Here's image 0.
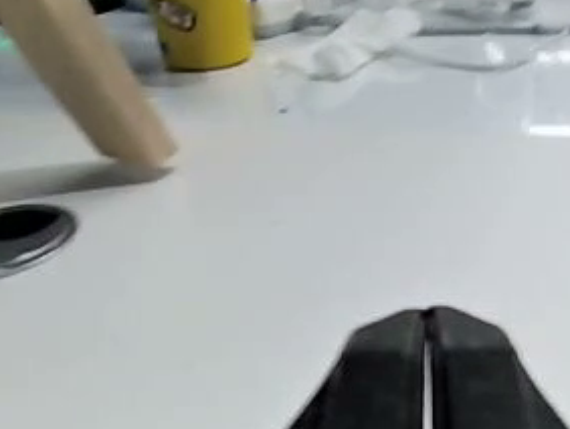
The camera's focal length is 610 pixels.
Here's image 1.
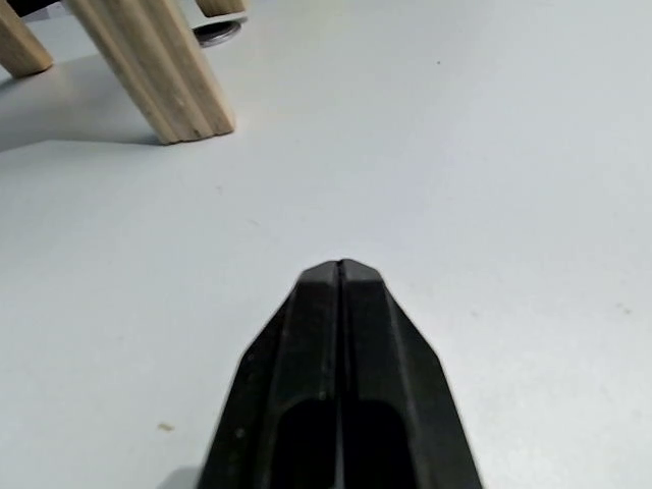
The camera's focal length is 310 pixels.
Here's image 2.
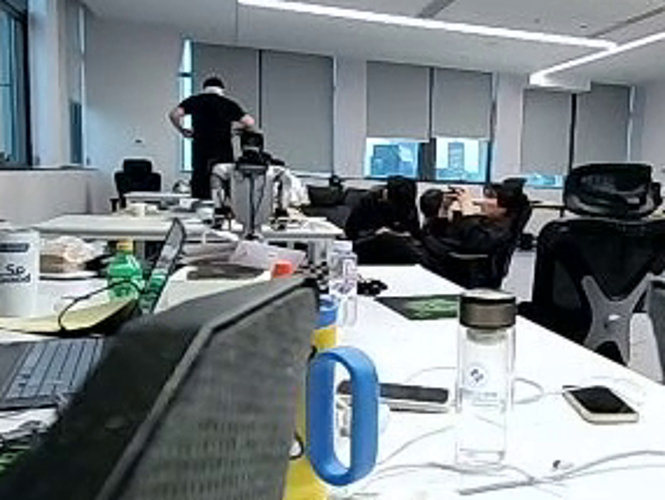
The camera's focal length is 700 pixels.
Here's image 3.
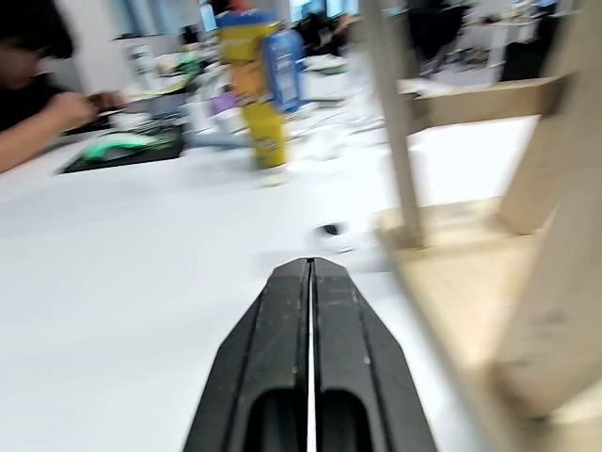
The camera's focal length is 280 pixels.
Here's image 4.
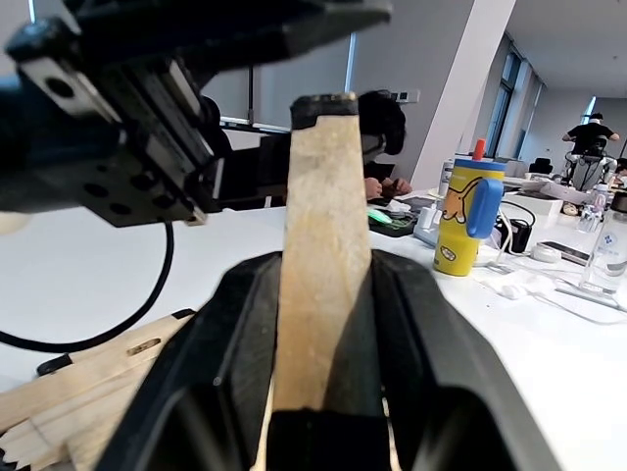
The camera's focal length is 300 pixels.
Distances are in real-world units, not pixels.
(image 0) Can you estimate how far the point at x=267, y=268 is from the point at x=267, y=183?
I'd say 7.7 centimeters.
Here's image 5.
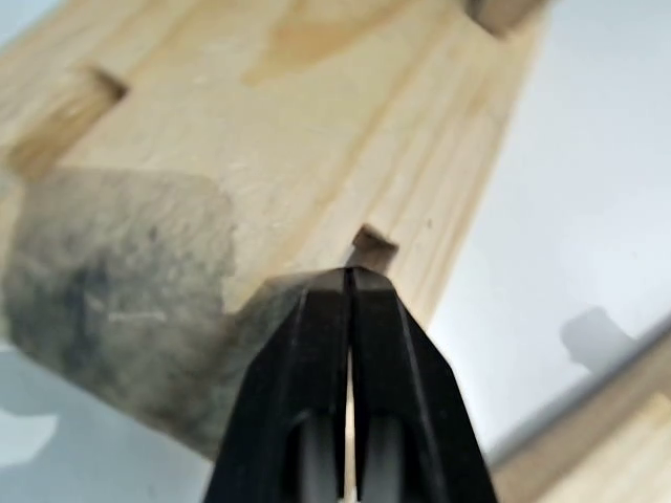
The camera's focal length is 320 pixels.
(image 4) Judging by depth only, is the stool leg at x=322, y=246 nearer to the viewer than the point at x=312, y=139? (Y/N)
Y
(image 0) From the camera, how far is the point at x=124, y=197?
That's 31.9 centimeters.
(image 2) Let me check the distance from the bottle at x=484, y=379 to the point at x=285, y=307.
65.6 centimeters or so.
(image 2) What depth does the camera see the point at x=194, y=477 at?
7.1 centimeters or so.
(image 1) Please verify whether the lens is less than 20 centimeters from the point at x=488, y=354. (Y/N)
Y
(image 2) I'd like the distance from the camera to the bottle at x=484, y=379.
71.5 centimeters.
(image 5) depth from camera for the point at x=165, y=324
I'd say 8.3 centimeters.
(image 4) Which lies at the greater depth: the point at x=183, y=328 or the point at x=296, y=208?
The point at x=296, y=208, by depth.
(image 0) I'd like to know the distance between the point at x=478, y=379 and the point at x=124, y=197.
About 26.9 centimeters, straight-line.
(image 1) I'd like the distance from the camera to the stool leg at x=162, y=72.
Somewhere near 14.2 centimeters.
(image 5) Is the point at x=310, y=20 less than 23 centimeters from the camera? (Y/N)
Y
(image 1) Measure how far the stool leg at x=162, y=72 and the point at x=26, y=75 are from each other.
About 25.3 centimeters, straight-line.
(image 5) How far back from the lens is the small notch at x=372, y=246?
That's 11.3 centimeters.
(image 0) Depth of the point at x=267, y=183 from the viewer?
31.7 centimeters, roughly.
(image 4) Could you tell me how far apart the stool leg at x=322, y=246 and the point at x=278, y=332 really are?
It's about 2.8 centimeters.
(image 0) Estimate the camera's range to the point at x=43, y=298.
Maybe 24.7 centimeters.
